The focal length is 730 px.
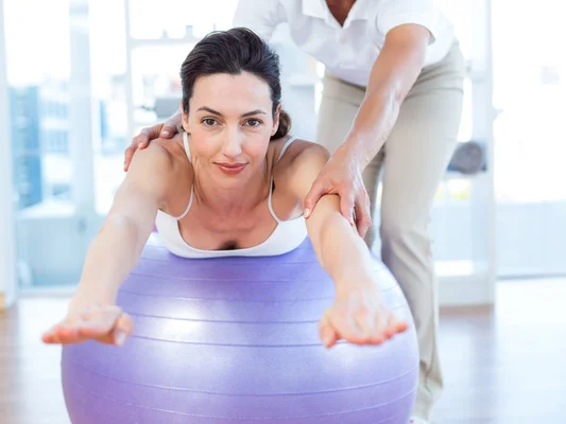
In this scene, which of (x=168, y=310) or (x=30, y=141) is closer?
(x=168, y=310)

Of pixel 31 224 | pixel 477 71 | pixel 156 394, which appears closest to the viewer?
pixel 156 394

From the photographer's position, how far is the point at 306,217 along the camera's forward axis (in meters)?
1.45

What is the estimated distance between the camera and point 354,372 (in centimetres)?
148

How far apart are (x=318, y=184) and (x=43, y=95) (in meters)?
3.19

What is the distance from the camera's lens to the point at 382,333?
1.00 m

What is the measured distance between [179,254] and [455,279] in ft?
7.58

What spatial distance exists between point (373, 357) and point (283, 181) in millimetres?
438

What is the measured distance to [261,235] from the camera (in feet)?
5.58

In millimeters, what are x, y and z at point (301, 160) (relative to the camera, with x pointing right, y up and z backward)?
(40, 114, -1625)

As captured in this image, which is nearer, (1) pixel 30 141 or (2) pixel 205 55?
(2) pixel 205 55

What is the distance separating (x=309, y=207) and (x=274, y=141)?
0.36 metres

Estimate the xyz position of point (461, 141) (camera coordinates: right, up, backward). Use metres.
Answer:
(0.88, 0.35, -3.63)

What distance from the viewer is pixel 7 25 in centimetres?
379

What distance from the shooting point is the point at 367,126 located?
5.22 ft

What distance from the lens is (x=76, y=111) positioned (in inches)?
165

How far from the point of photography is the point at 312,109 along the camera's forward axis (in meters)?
3.71

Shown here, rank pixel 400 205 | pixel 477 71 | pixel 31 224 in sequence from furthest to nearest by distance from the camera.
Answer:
pixel 31 224 → pixel 477 71 → pixel 400 205

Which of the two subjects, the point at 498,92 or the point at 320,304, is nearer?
the point at 320,304

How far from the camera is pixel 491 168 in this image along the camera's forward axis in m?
3.64

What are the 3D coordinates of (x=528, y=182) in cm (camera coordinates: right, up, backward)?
(152, 18, -456)

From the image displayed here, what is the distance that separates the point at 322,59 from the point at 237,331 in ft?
2.96

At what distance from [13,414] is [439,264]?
7.89 feet
